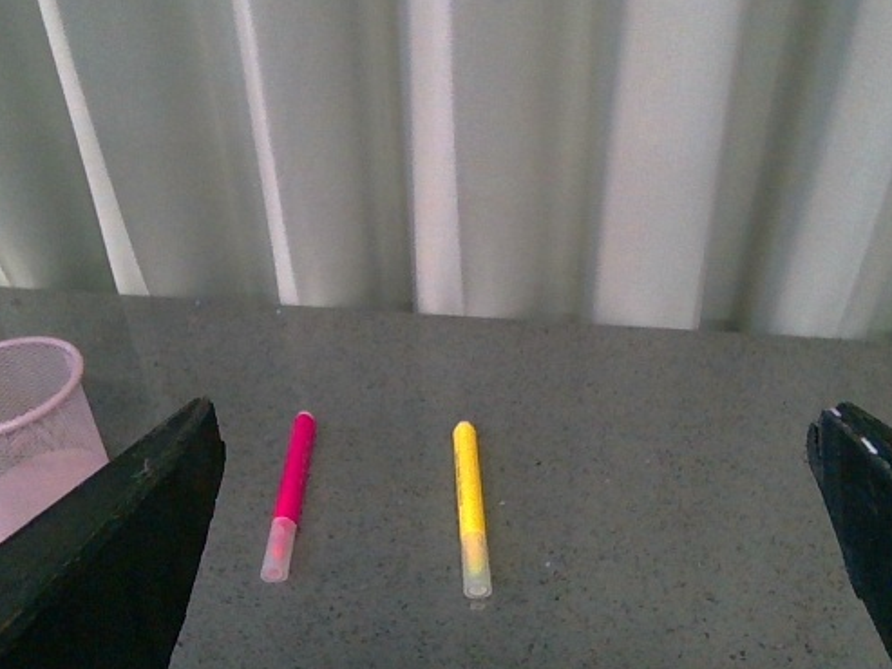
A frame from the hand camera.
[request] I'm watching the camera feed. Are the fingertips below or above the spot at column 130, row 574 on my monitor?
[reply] The fingertips appear above the spot at column 130, row 574 in the image.
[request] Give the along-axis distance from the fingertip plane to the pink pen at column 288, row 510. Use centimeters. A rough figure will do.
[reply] That'd be 23 centimeters.
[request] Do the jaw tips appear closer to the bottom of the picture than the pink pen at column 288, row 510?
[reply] No.
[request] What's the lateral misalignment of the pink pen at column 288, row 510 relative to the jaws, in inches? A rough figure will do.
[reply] Something like 4 inches to the left.
